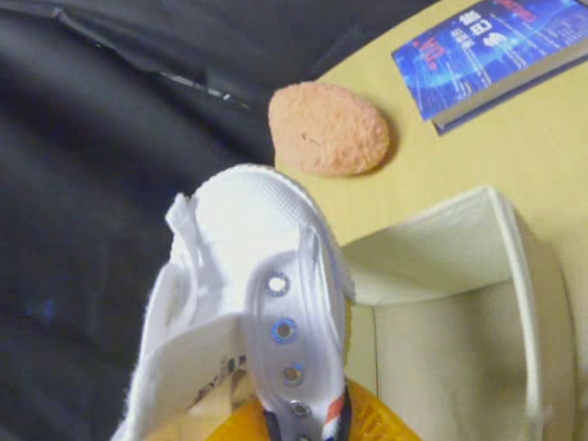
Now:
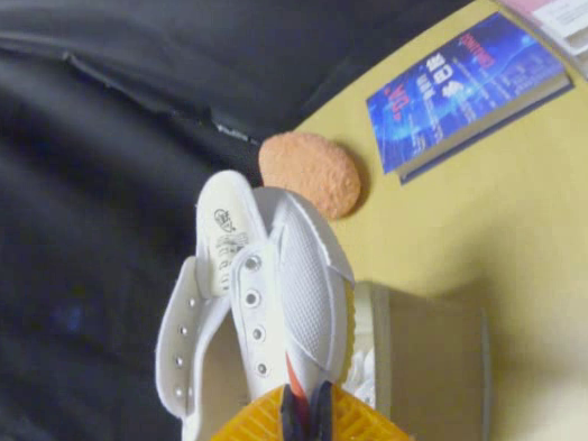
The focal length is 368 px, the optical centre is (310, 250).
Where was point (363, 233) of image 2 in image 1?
[394, 189]
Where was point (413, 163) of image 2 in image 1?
[455, 110]
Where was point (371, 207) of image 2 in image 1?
[403, 160]
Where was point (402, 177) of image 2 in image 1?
[439, 127]
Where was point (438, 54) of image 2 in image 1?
[471, 11]
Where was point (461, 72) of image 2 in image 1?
[502, 25]
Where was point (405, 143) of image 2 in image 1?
[446, 88]
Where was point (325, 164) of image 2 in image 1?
[353, 111]
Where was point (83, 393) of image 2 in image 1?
[54, 386]
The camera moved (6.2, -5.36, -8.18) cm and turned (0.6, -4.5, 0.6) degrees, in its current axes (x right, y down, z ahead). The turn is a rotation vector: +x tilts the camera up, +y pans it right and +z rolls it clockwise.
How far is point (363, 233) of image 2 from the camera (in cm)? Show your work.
In image 1: (394, 189)
Lens distortion: too large to triangulate
Depth: about 51.3 cm
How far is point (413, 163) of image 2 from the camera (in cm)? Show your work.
In image 1: (455, 110)
Lens distortion: too large to triangulate
Depth: about 43.2 cm
